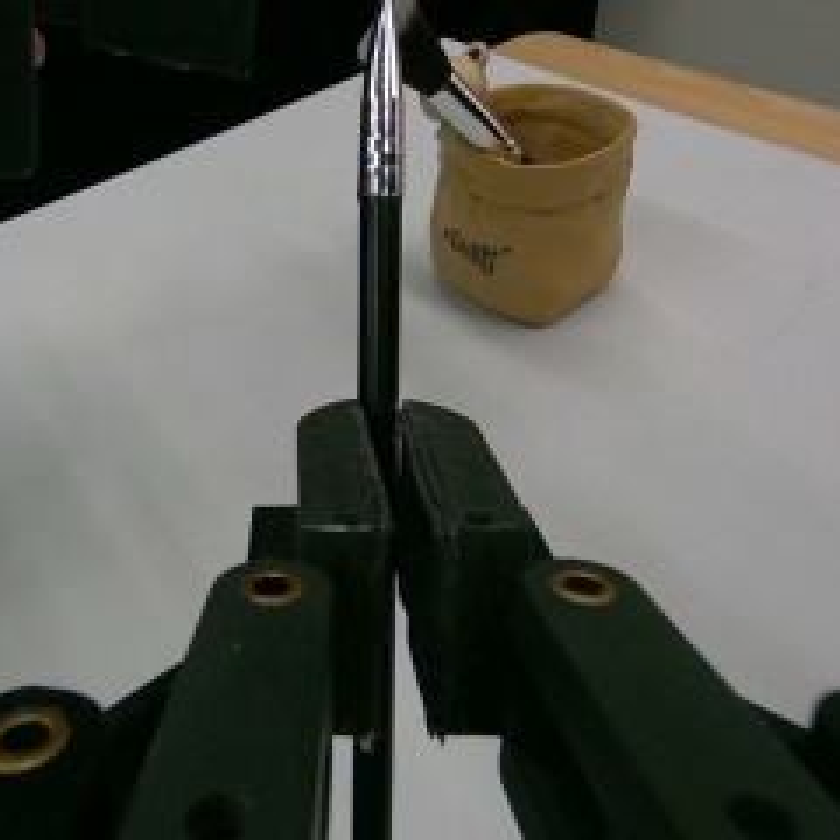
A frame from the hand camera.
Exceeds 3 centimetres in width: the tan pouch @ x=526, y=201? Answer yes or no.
yes
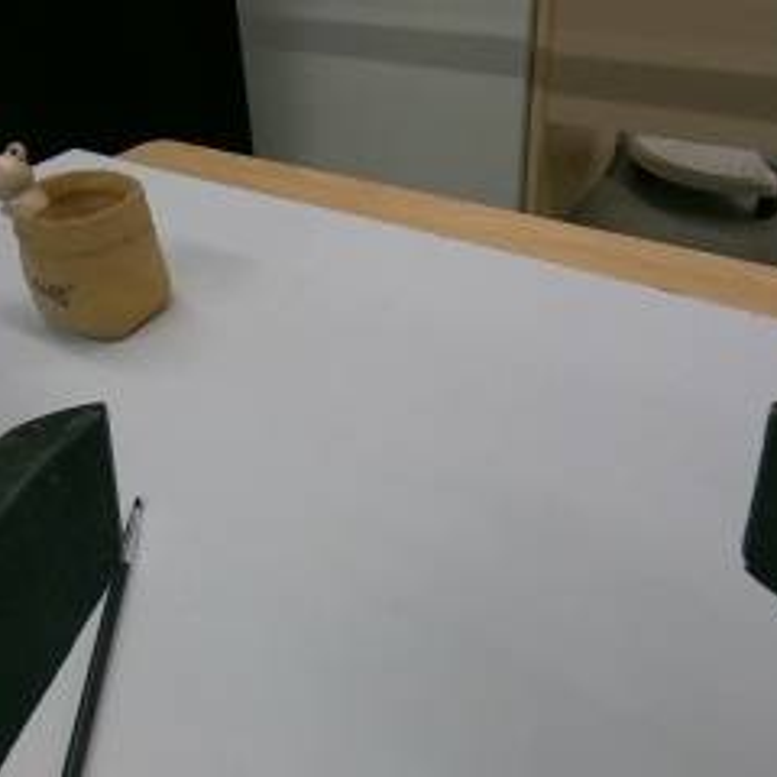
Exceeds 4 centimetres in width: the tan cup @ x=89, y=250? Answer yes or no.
yes
